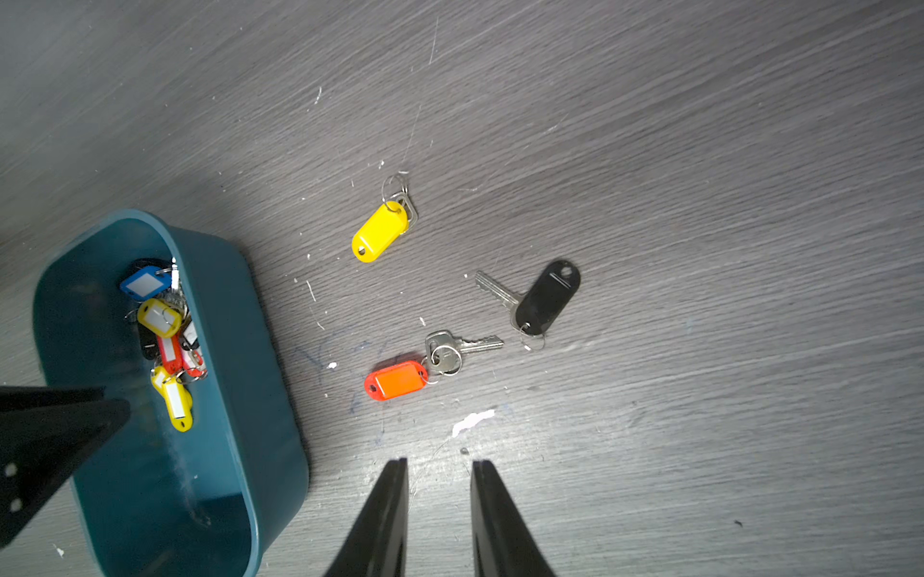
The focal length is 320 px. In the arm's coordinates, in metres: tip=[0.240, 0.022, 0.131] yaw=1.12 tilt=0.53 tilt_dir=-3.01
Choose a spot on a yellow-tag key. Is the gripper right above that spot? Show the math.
Yellow-tag key: pixel (392, 219)
Where the gripper would land: (510, 368)
Offset right in the picture ≈ -0.080 m
Offset up in the picture ≈ 0.092 m
Picture right, in the arm's axes = (cos(yaw), sin(yaw)) = (cos(1.12), sin(1.12)) = (0.436, 0.900)
Picture up, in the arm's axes = (-sin(yaw), cos(yaw)) = (-0.900, 0.436)
Move = offset right × picture right + offset up × picture up = -0.080 × (0.436, 0.900) + 0.092 × (-0.900, 0.436) = (-0.118, -0.032) m
New position = tip + move = (0.240, 0.022) + (-0.118, -0.032) = (0.122, -0.010) m
Length of the move = √((-0.118)² + (-0.032)²) = 0.122 m
Lined up (within 0.02 m)? 0.122 ≥ 0.02, so no
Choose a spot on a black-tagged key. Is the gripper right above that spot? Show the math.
Black-tagged key: pixel (544, 301)
Where the gripper would land: (510, 368)
Offset right in the picture ≈ 0.021 m
Offset up in the picture ≈ 0.041 m
Picture right, in the arm's axes = (cos(yaw), sin(yaw)) = (cos(1.12), sin(1.12)) = (0.436, 0.900)
Picture up, in the arm's axes = (-sin(yaw), cos(yaw)) = (-0.900, 0.436)
Move = offset right × picture right + offset up × picture up = 0.021 × (0.436, 0.900) + 0.041 × (-0.900, 0.436) = (-0.028, 0.037) m
New position = tip + move = (0.240, 0.022) + (-0.028, 0.037) = (0.212, 0.059) m
Length of the move = √((-0.028)² + 0.037²) = 0.046 m
Lined up (within 0.02 m)? 0.046 ≥ 0.02, so no
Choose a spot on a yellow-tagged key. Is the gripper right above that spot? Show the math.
Yellow-tagged key: pixel (171, 389)
Where the gripper would land: (510, 368)
Offset right in the picture ≈ -0.293 m
Offset up in the picture ≈ -0.038 m
Picture right, in the arm's axes = (cos(yaw), sin(yaw)) = (cos(1.12), sin(1.12)) = (0.436, 0.900)
Picture up, in the arm's axes = (-sin(yaw), cos(yaw)) = (-0.900, 0.436)
Move = offset right × picture right + offset up × picture up = -0.293 × (0.436, 0.900) + (-0.038) × (-0.900, 0.436) = (-0.094, -0.280) m
New position = tip + move = (0.240, 0.022) + (-0.094, -0.280) = (0.146, -0.258) m
Length of the move = √((-0.094)² + (-0.280)²) = 0.295 m
Lined up (within 0.02 m)? 0.295 ≥ 0.02, so no
